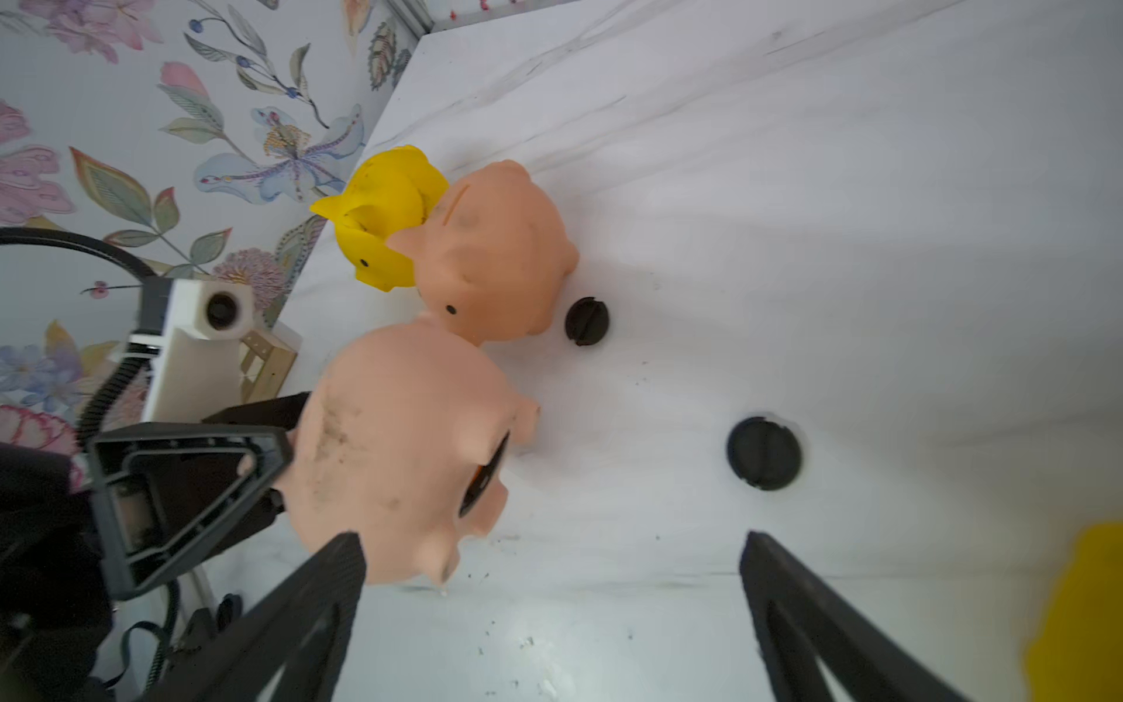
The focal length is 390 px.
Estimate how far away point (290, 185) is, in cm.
57.1
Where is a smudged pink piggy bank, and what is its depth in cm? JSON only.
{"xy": [415, 417], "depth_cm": 16.2}
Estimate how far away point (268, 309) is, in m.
0.588
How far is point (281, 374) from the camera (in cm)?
47.2
